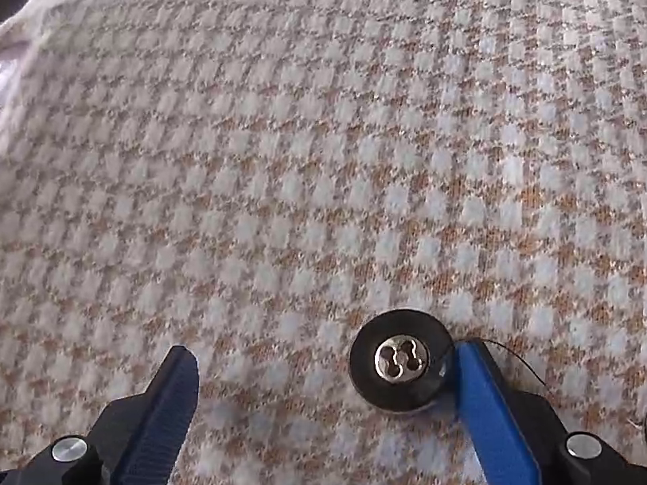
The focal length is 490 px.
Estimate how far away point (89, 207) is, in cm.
15.5
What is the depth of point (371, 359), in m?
0.120
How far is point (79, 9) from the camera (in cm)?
19.1
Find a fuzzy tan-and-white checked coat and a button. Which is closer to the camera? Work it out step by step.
Fuzzy tan-and-white checked coat: at (489, 73), depth ≈ 15.4 cm
Button: at (400, 353), depth ≈ 11.9 cm
Comparison: 11.9 < 15.4
Answer: button
